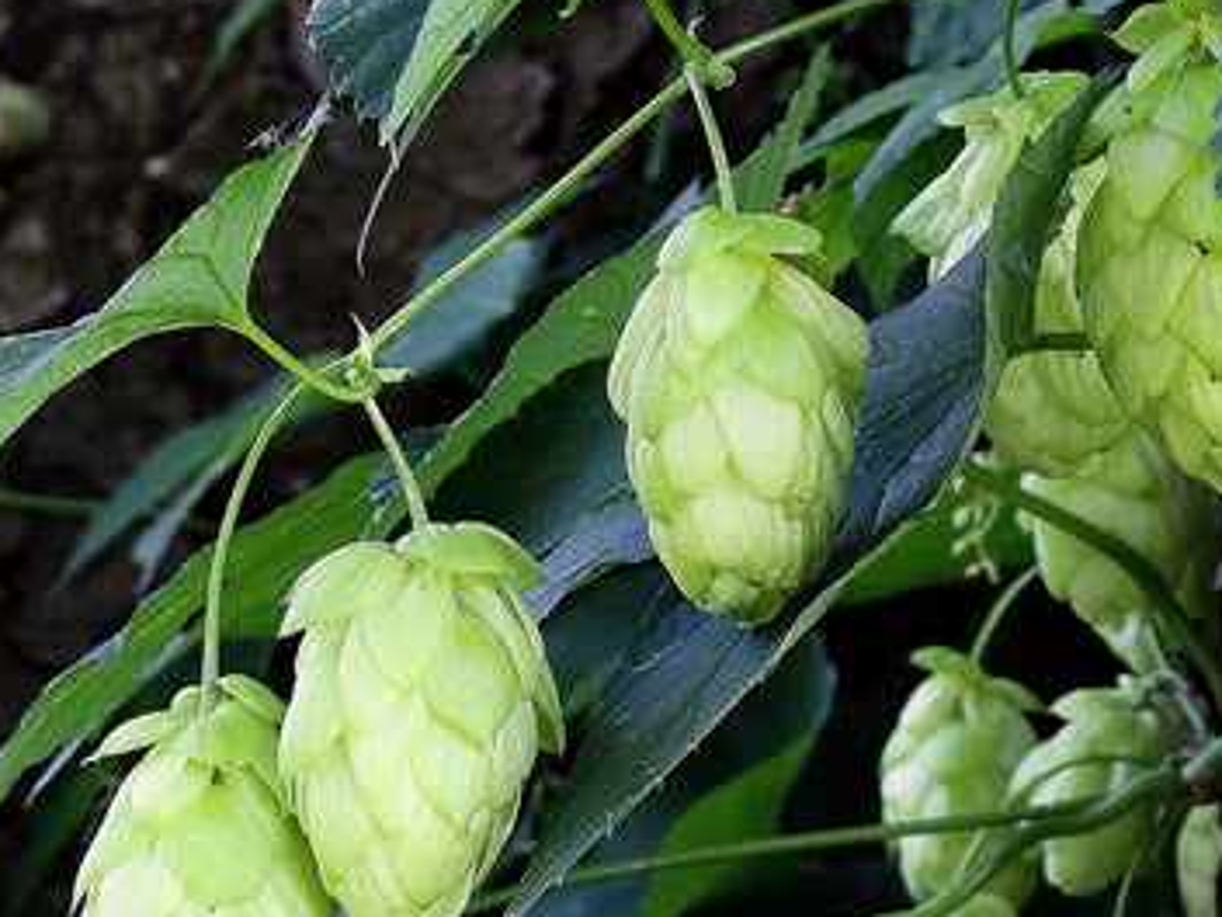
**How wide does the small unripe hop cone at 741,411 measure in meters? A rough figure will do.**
Best guess: 0.02 m.

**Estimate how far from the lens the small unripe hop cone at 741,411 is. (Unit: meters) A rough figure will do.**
It's about 0.32 m away.

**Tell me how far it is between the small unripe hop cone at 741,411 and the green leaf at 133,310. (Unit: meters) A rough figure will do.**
My estimate is 0.05 m.

